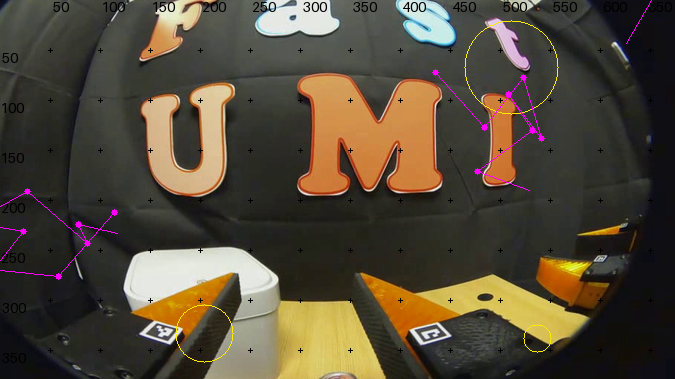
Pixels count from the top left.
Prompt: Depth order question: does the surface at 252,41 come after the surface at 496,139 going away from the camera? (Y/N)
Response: N

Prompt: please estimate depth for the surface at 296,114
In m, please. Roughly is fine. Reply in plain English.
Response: Seen from the camera, the surface at 296,114 lies at a depth of 0.57 m.

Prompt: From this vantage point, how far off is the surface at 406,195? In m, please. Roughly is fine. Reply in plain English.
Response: From the lens, the surface at 406,195 is about 0.63 m away.

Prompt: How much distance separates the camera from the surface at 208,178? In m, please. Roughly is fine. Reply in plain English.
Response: The picture puts the surface at 208,178 at a depth of 0.59 m.

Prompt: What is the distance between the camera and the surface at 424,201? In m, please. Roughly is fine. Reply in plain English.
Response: In this image, the depth of the surface at 424,201 is roughly 0.64 m.

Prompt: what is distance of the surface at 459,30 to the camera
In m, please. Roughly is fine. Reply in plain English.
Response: Along the camera's viewing axis, the surface at 459,30 is 0.59 m out.

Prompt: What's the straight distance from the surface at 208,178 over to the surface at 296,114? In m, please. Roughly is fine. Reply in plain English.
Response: Measured point to point, the surface at 208,178 and the surface at 296,114 are 0.32 m apart.

